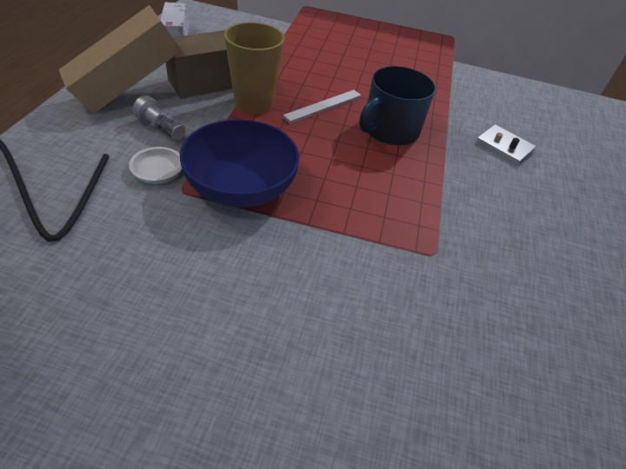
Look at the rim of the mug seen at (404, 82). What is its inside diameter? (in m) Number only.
0.08
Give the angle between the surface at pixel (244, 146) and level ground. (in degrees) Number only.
45
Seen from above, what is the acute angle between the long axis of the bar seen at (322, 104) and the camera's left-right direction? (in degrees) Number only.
39
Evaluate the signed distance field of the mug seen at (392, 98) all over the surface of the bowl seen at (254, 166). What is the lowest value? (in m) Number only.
0.10
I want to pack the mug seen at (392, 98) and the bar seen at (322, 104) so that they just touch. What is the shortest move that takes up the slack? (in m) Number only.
0.04
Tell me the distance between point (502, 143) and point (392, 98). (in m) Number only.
0.17
